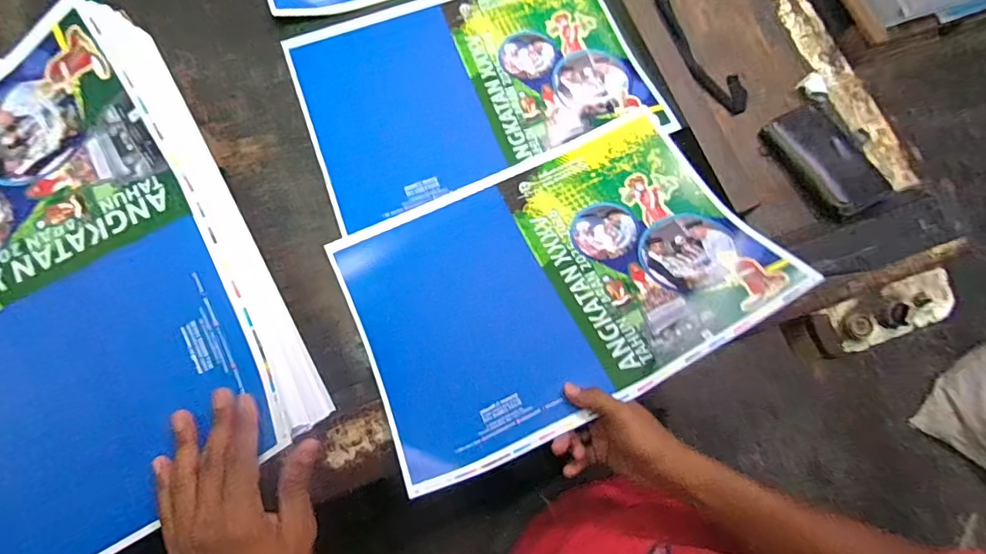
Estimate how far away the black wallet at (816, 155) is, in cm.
64.2
